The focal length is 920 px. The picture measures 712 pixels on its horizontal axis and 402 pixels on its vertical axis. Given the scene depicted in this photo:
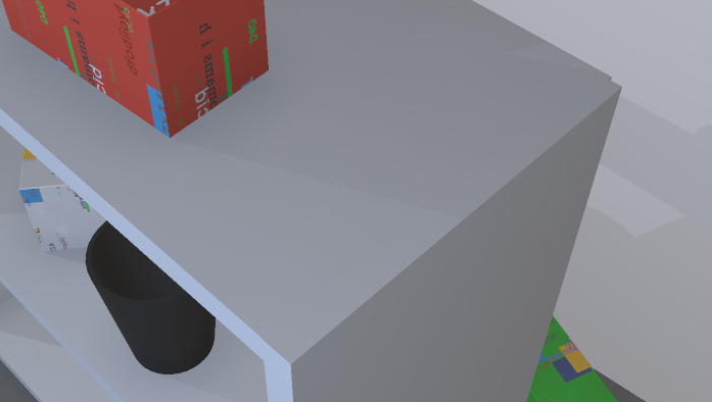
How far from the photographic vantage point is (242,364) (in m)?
0.658

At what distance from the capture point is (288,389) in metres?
0.385

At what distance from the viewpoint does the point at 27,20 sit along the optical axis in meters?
0.487

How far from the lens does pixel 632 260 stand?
1.344 meters

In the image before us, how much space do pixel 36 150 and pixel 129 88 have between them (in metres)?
0.058

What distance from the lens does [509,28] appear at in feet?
1.702

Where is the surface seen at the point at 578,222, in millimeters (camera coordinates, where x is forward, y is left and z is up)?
(564, -137, -14)

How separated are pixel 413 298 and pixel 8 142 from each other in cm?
51.2

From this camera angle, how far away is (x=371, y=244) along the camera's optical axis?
16.16 inches

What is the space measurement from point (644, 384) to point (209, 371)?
3.390 ft

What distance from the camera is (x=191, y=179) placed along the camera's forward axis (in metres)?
0.436

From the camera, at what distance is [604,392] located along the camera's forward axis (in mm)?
866

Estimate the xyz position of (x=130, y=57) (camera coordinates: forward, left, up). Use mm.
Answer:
(432, 106, 67)

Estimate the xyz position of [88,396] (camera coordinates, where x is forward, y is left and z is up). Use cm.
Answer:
(92.2, 26.8, -19.6)

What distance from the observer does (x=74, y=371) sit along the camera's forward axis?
94.1 cm
